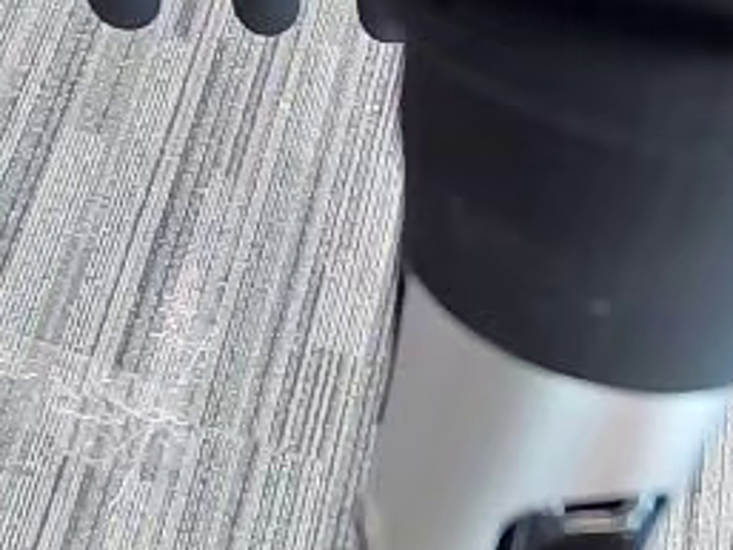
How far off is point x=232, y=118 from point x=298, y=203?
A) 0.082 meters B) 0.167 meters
A) 0.082 meters
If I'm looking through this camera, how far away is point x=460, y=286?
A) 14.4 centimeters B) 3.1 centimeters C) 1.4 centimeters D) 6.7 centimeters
D) 6.7 centimeters
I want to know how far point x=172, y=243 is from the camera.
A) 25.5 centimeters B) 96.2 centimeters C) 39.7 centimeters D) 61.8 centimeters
D) 61.8 centimeters
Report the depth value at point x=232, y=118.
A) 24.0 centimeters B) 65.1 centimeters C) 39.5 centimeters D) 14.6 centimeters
B) 65.1 centimeters
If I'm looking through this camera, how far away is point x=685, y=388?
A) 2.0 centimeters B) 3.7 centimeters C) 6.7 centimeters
C) 6.7 centimeters
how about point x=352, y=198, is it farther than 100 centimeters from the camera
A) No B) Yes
A) No
